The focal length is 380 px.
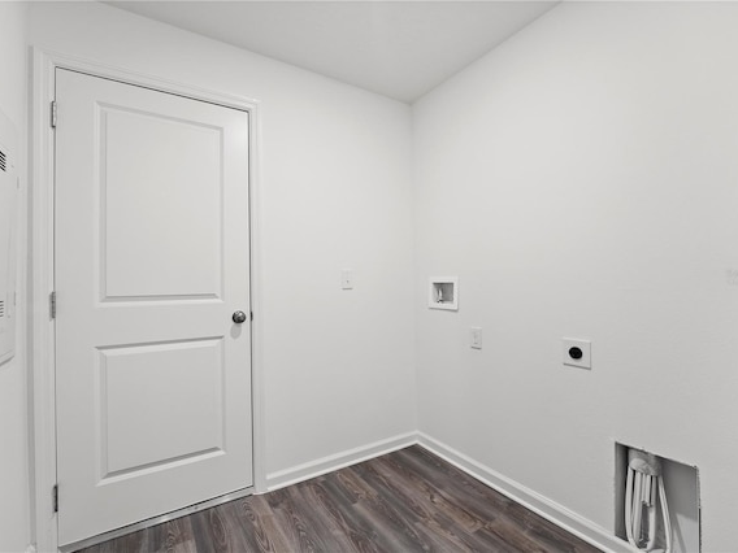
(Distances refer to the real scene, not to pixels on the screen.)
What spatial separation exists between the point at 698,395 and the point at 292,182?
6.60 ft

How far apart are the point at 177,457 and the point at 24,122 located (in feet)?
5.24

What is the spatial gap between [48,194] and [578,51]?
235cm

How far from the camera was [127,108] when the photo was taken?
1708 millimetres

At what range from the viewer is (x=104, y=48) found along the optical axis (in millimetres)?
1652

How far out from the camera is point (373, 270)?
2.48 metres

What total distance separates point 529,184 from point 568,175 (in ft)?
0.63

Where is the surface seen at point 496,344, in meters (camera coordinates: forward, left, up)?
(2.07, -0.69, -0.37)

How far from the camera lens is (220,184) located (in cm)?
194

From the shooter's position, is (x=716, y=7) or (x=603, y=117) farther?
(x=603, y=117)

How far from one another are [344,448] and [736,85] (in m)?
2.40

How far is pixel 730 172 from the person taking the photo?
4.20 ft

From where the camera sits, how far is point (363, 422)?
242cm

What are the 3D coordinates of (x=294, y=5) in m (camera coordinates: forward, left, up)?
(1.71, 0.34, 1.23)

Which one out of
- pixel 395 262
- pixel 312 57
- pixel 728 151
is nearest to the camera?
pixel 728 151

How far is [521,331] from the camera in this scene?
195cm

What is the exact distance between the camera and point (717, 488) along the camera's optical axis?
132cm

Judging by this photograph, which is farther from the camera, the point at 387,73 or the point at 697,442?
the point at 387,73

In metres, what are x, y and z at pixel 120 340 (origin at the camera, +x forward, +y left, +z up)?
(1.69, 1.13, -0.29)

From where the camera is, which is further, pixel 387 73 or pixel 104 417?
pixel 387 73

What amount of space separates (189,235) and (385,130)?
1459mm

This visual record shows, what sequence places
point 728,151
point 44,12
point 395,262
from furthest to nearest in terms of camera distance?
point 395,262 > point 44,12 > point 728,151

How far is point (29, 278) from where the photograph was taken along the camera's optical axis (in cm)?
148
